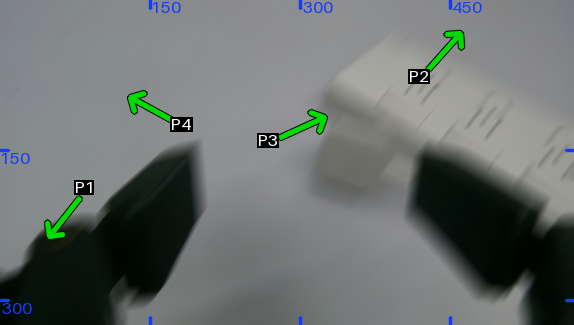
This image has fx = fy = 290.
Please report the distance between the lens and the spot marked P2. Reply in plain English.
Its depth is about 29 centimeters.
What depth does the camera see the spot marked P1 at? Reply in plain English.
Somewhere near 6 centimeters.
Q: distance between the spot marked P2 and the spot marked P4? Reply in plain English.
About 31 centimeters apart.
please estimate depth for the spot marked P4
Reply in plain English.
Roughly 20 centimeters from the viewpoint.
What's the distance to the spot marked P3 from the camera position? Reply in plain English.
Somewhere near 21 centimeters.
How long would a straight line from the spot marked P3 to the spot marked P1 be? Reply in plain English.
Approximately 17 centimeters.
